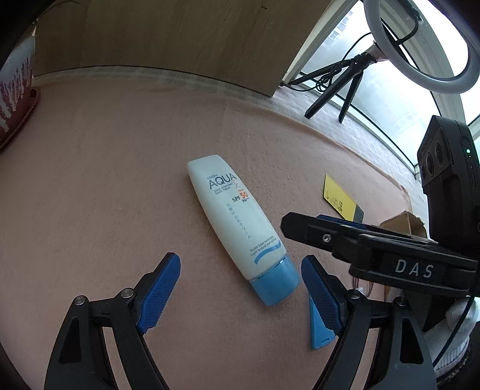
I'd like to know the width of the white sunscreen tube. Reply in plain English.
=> It measures about 4.3 centimeters.
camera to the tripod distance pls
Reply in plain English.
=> That's 25.4 centimeters.
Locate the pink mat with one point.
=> (105, 180)
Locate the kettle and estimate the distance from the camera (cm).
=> I can't spot any kettle.
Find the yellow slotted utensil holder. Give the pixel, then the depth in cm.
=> I'd need a view that shows the yellow slotted utensil holder, and this one doesn't.
